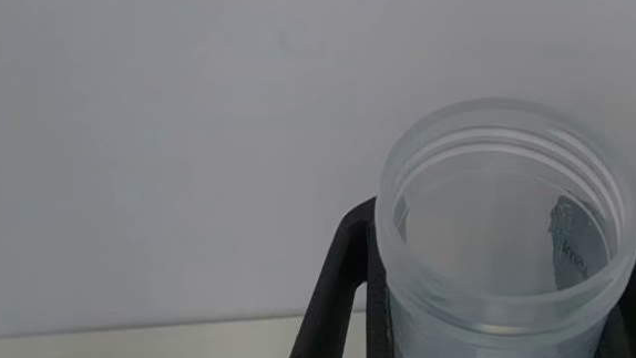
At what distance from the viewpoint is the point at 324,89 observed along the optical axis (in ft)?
0.88

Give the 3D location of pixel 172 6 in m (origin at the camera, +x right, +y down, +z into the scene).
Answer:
(-0.047, -0.057, 0.252)

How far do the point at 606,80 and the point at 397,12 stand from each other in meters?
0.08

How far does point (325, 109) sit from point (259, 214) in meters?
0.06

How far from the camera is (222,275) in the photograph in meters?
0.34

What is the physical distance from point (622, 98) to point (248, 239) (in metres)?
0.17

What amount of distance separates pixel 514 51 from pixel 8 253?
0.763 ft

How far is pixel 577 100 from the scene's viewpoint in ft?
0.87

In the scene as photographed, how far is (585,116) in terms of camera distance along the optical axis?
0.888 ft

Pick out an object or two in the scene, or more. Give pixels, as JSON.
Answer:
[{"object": "blue-pigment tube", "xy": [494, 344]}]

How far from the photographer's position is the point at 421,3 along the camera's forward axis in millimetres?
245

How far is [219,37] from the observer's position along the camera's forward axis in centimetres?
25.8

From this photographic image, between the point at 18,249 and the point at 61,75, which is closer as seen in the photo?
the point at 61,75

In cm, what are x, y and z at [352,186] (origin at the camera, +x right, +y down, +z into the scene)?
(1.6, 0.3, 29.9)

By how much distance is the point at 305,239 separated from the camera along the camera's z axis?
321mm

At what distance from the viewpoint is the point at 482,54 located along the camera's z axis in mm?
256

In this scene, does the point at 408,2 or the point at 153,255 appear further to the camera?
the point at 153,255

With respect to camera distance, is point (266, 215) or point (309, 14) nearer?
point (309, 14)
